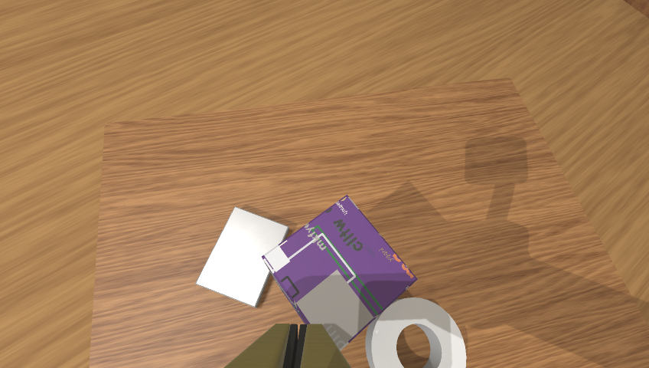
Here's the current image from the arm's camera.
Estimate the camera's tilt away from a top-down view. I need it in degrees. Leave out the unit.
24

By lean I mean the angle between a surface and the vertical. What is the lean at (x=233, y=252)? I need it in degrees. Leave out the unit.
90

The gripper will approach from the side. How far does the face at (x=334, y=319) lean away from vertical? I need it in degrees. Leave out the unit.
90

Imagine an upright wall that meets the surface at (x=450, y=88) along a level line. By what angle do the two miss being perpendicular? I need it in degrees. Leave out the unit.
2

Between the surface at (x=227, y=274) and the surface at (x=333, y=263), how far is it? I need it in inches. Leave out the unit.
5

